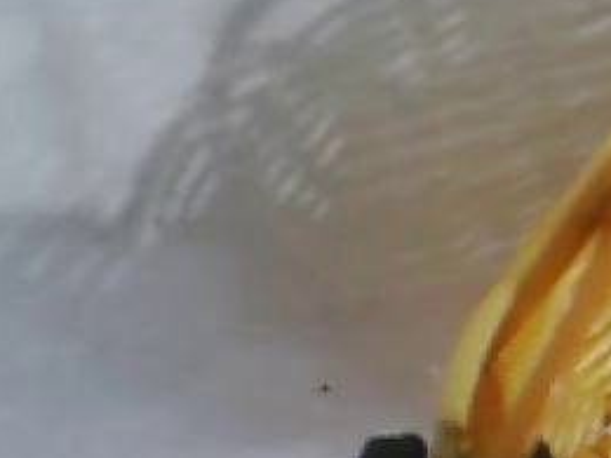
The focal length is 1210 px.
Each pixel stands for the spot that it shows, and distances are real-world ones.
The Euclidean distance from the spot at [313, 367] to the spot at [203, 407] measures 0.018 m.
Measured from the camera, the spot at [522, 99] is 0.194 m away.
Along the camera's viewing axis, the spot at [130, 212] is 0.173 m out.
From where the picture was taken, the spot at [153, 290] is about 0.177 m away.
The direct distance between the spot at [605, 3] and the spot at [130, 212] works out to 0.084 m.
